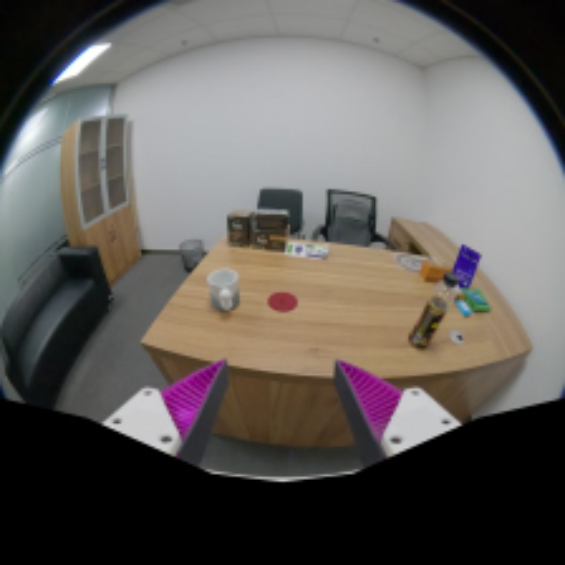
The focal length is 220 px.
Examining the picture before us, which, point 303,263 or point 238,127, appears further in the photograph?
point 238,127

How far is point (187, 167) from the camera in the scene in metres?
1.910

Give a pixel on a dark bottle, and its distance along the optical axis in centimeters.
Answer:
[430,321], 47.0 centimeters

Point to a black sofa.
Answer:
(46,324)

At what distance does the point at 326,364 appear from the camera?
492 mm

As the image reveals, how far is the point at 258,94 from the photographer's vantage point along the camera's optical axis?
1.469m

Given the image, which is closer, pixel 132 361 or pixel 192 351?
pixel 192 351

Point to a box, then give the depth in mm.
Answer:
(240, 228), 939 mm

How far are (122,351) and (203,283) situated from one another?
3.781ft

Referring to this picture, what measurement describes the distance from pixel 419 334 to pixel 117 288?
2.546 m

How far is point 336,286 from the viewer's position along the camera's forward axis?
2.516ft

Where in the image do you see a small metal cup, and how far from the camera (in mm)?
(225, 291), 572 mm

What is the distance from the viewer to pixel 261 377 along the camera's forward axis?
0.486m

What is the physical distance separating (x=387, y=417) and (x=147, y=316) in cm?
193.5

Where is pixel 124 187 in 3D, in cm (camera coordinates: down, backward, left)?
(-108.0, -186.1, 183.9)

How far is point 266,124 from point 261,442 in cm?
237.8

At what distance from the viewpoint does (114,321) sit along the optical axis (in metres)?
1.468

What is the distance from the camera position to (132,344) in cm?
131.4

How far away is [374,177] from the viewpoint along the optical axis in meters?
1.824

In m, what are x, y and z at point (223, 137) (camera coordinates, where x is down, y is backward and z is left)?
(-1.388, -1.735, 0.585)

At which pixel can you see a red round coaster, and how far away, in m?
(283, 301), 0.682 m

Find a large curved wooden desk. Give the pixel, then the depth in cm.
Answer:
[329,324], 60.9 cm

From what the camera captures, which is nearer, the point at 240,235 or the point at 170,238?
the point at 240,235
